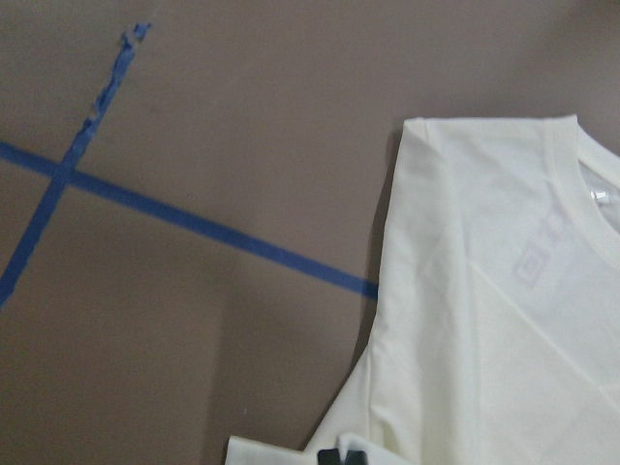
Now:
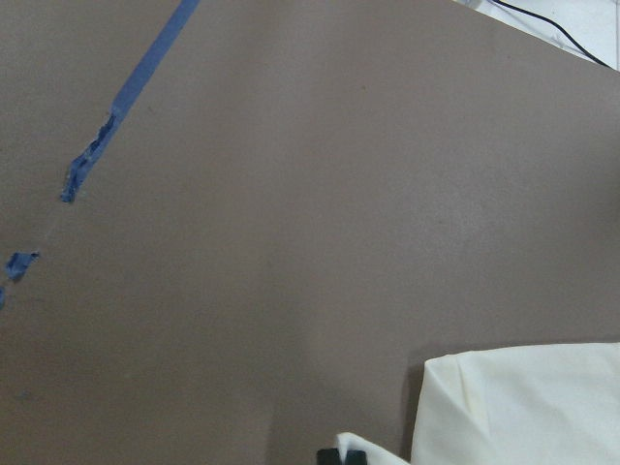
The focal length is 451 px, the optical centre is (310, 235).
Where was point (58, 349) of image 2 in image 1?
[169, 83]
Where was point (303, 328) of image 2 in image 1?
[324, 89]
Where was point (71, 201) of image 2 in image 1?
out of view
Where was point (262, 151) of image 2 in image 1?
out of view
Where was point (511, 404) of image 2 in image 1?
[461, 150]
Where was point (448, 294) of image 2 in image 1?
[425, 79]
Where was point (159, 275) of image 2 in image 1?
[229, 46]
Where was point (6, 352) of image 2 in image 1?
[138, 81]
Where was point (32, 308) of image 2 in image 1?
[151, 58]
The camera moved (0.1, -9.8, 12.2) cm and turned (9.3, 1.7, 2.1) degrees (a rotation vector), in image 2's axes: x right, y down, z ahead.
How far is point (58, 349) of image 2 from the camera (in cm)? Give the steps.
In image 1: (169, 83)
Lens distortion: small
Without the rotation = (169, 83) rotated by (-9.3, -1.7, -2.1) degrees = (156, 165)
Parallax in y = 165 - 349 = -184 px
Pixels from centre = 165 - 235 = -70 px
Depth = (focal length · move down - pixels from centre · move ahead) / parallax = (451 · (-9.8) - (-70) · 12.2) / (-184) = (-4419.8 - (-854)) / (-184) = -3565.8 / (-184) = 19.4 cm
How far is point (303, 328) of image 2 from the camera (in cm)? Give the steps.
In image 1: (324, 89)
Lens distortion: small
Without the rotation = (324, 89) rotated by (-9.3, -1.7, -2.1) degrees = (306, 166)
Parallax in y = 166 - 328 = -162 px
Pixels from centre = 166 - 235 = -69 px
Depth = (focal length · move down - pixels from centre · move ahead) / parallax = (451 · (-9.8) - (-69) · 12.2) / (-162) = (-4419.8 - (-841.8)) / (-162) = -3578 / (-162) = 22.1 cm
